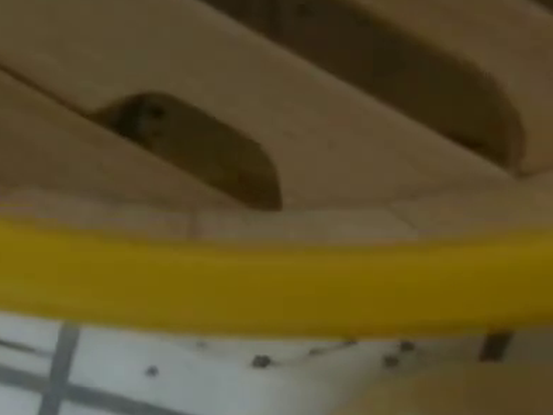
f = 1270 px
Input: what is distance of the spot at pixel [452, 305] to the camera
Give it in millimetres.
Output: Along the camera's viewing axis, the spot at pixel [452, 305] is 87 millimetres out.
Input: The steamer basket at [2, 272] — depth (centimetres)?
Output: The steamer basket at [2, 272] sits 8.6 centimetres from the camera.
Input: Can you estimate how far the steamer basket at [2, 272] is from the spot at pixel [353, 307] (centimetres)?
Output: The distance from the spot at pixel [353, 307] to the steamer basket at [2, 272] is 2.4 centimetres.
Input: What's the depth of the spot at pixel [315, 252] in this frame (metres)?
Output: Relative to the camera, the spot at pixel [315, 252] sits at a depth of 0.087 metres.
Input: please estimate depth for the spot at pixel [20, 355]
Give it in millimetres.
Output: The range from the camera to the spot at pixel [20, 355] is 148 millimetres.
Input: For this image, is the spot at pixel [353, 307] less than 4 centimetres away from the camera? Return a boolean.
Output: False
